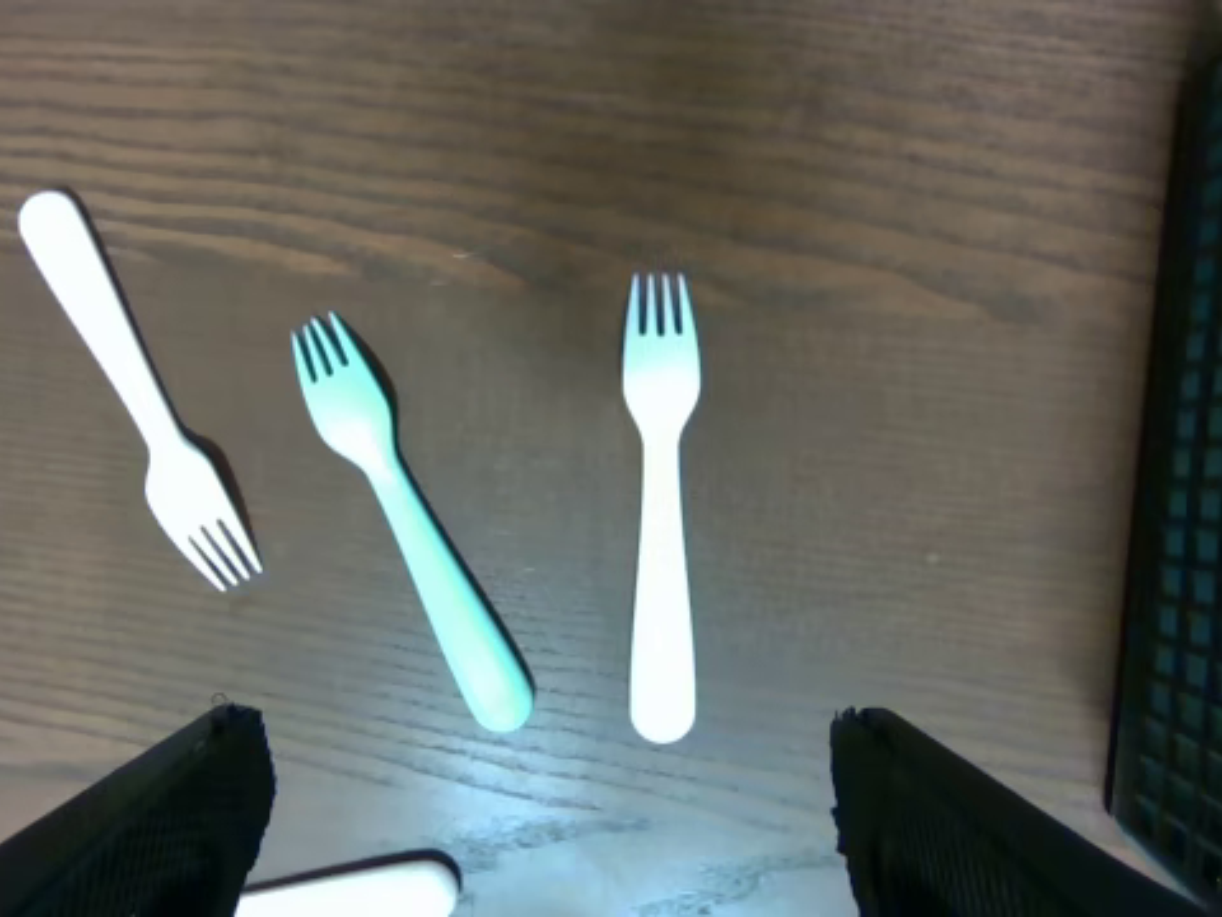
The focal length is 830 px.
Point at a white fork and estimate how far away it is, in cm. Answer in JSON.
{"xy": [663, 340], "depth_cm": 27.9}
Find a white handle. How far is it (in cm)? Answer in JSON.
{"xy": [67, 255], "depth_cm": 29.9}
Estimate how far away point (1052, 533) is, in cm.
28.0
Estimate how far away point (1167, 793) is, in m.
0.248
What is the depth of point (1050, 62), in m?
0.283
